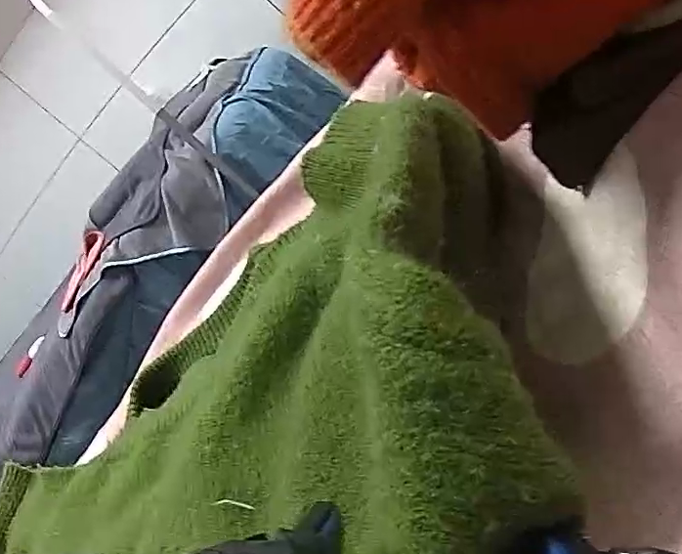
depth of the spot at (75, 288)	1063 millimeters
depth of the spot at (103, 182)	1769 millimeters
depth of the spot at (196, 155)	1026 millimeters
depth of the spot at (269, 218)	518 millimeters
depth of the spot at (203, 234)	1013 millimeters
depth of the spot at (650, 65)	148 millimeters
